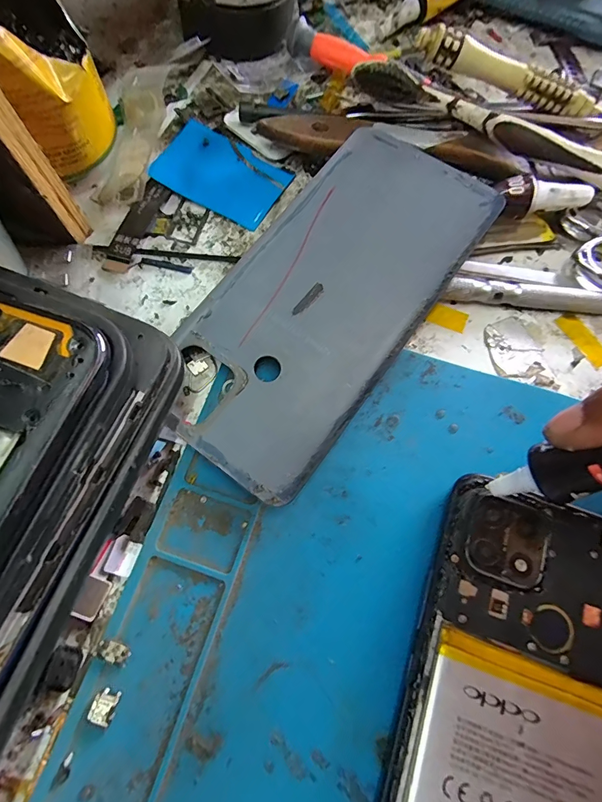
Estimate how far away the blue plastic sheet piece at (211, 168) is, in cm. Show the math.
Endpoints: (168, 145), (275, 204)
True size ≈ 5.8 cm
Size in pixels = √((275 − 168)² + (204 − 145)²) = 122 px
Focal length ≈ 390 px
Depth = focal length × true size / size in pixels = 390 × 5.8 / 122 = 18.5 cm
